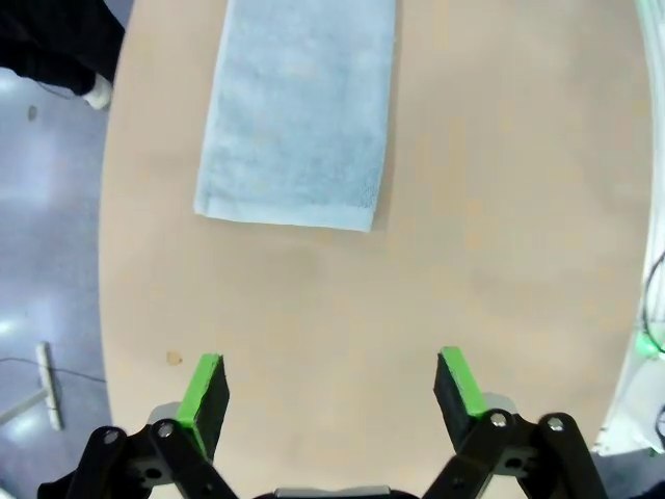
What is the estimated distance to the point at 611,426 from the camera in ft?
1.508

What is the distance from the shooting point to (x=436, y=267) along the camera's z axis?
12.96 inches

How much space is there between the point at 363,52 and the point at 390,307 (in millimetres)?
235

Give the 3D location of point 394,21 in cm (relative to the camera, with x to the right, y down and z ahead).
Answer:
(5.9, -22.0, 30.4)

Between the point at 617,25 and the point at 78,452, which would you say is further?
the point at 78,452

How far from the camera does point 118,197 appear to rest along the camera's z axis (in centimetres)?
35.4

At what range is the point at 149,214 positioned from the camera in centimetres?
35.2

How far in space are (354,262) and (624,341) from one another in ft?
1.028

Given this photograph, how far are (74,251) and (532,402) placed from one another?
166.2 cm

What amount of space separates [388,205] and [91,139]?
4.816ft

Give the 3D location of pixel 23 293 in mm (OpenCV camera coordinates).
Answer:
(-1524, 188, 1411)

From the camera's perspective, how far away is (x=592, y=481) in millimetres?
63

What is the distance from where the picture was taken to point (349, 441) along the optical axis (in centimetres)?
35.9

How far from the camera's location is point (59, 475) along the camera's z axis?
156.4cm

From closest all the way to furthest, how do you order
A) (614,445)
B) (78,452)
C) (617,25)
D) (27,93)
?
1. (617,25)
2. (614,445)
3. (27,93)
4. (78,452)

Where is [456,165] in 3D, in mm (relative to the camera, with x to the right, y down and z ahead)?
(111, -80, 317)

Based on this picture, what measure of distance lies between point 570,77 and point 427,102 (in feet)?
0.520

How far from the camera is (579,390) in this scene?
32.7 cm

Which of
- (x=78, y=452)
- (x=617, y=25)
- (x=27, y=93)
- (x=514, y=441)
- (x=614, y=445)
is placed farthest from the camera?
(x=78, y=452)

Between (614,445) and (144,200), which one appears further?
(614,445)

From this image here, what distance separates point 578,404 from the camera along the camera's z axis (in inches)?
12.95

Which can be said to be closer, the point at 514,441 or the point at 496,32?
the point at 514,441

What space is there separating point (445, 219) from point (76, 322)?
5.469ft
